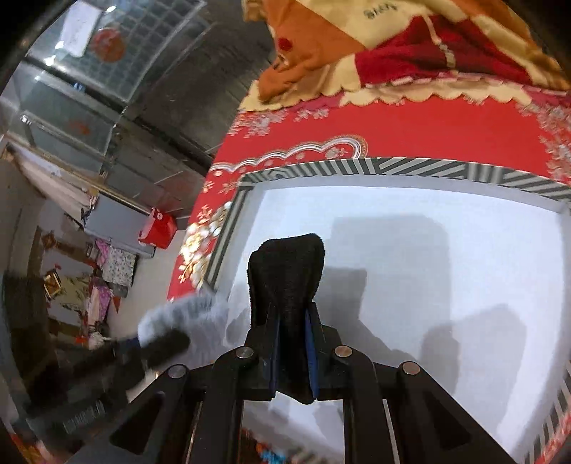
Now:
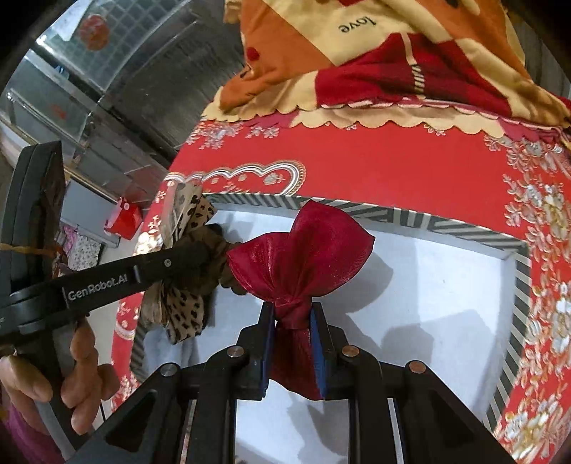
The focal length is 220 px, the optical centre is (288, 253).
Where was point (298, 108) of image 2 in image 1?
[343, 89]
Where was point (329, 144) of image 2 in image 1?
[383, 118]
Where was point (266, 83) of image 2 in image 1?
[305, 69]
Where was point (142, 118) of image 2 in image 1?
[170, 125]
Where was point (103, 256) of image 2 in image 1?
[139, 267]
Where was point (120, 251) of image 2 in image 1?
[156, 260]
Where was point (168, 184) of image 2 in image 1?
[216, 174]
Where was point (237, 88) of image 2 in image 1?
[274, 78]
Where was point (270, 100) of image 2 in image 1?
[312, 85]
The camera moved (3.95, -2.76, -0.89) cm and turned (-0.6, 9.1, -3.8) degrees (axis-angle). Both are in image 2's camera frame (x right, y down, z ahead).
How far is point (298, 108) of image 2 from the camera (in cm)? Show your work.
In image 1: (343, 89)
Lens distortion: too large to triangulate
Depth by eye ≈ 25.8 cm
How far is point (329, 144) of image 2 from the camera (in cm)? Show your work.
In image 1: (383, 118)
Lens distortion: too large to triangulate
Depth by eye ≈ 22.0 cm
